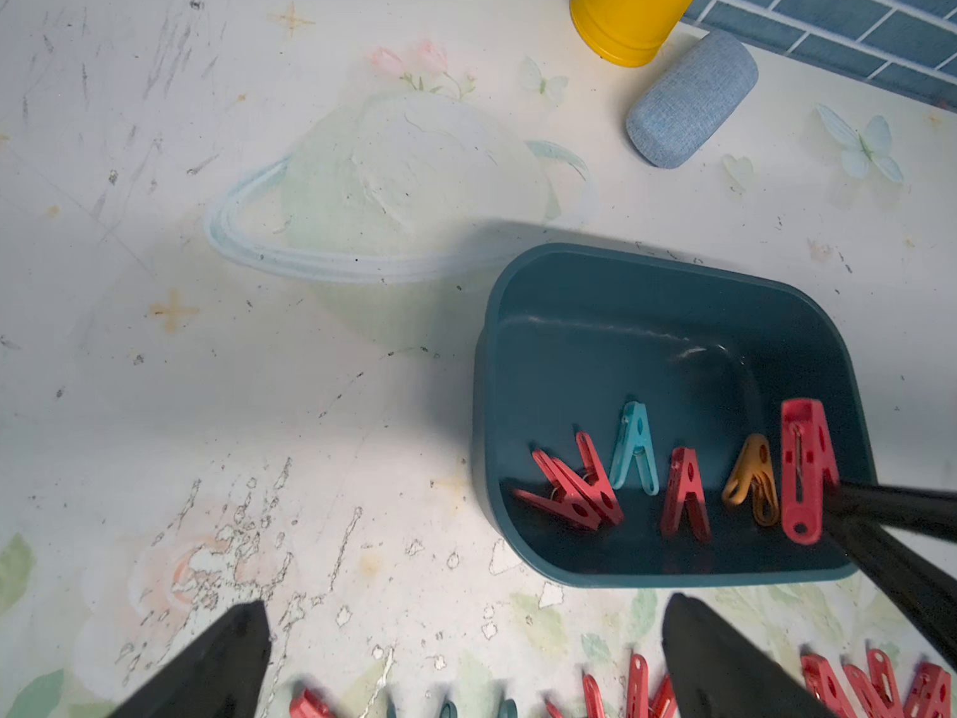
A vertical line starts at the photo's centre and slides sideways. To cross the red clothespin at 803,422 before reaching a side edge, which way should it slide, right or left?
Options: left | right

right

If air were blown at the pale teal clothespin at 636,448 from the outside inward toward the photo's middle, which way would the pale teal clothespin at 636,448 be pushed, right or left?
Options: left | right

left

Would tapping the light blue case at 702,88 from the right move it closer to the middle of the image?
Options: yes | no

yes

